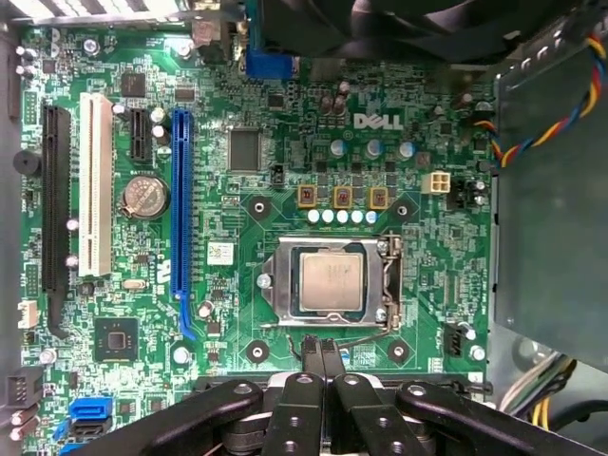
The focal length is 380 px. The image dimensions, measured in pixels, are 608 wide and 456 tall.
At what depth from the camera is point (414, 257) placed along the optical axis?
201mm

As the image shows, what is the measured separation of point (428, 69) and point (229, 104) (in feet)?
0.346

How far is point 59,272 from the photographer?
0.592 feet

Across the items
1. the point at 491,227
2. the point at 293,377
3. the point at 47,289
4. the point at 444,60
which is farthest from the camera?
the point at 491,227

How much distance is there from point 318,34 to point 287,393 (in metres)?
0.122

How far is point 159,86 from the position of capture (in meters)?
0.191

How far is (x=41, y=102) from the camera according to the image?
7.34 inches

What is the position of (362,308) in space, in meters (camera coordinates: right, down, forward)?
(0.031, 0.038, 0.196)

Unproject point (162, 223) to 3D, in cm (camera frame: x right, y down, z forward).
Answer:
(-7.1, -0.6, 19.2)

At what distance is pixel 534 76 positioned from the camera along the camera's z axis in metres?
0.183

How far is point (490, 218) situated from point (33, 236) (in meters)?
0.238

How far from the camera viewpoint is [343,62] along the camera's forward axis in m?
0.197

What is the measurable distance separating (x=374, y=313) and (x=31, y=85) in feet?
0.686

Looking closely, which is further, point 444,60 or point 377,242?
point 377,242

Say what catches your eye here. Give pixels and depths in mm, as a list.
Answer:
- cpu (332, 281): 192 mm
- socket (276, 286): 195 mm

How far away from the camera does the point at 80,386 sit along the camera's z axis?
0.626 feet

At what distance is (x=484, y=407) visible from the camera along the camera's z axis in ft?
0.320

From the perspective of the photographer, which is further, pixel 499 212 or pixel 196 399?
pixel 499 212
